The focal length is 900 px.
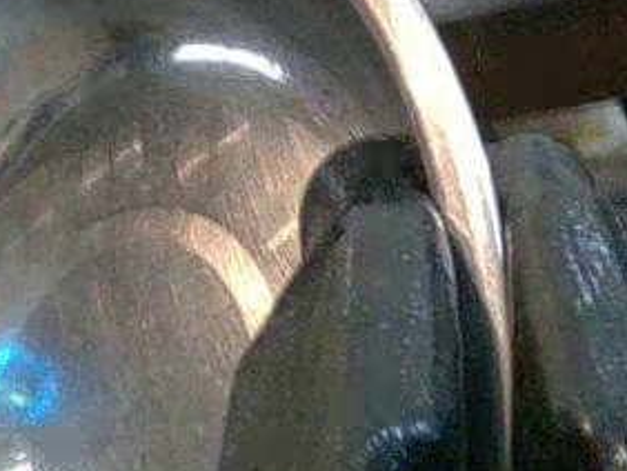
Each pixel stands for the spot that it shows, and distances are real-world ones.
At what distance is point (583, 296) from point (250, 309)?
3.12 inches

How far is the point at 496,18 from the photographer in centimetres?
40.7

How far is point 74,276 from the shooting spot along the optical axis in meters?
0.174

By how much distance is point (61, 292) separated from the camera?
17.6 cm

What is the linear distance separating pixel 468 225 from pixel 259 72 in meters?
0.079

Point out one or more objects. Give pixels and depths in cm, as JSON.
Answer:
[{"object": "dish", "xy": [101, 341], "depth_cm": 16.6}]

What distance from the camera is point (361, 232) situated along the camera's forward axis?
0.248 feet

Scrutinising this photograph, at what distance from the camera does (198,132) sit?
0.520 ft

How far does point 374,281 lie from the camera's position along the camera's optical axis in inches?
2.79

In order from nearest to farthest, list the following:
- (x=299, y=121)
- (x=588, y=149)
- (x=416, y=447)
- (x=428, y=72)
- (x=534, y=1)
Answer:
(x=416, y=447)
(x=428, y=72)
(x=299, y=121)
(x=534, y=1)
(x=588, y=149)

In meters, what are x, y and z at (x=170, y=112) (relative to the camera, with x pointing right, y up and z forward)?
(-0.026, 0.022, 0.163)

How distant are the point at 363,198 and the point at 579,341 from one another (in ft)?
0.083

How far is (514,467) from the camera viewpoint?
7.0cm

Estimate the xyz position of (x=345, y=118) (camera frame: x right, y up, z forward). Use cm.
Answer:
(0.5, 1.7, 13.3)

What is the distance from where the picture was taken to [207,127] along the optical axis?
0.516ft

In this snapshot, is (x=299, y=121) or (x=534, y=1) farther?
(x=534, y=1)

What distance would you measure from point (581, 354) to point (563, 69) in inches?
15.34

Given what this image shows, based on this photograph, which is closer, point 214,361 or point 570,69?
point 214,361
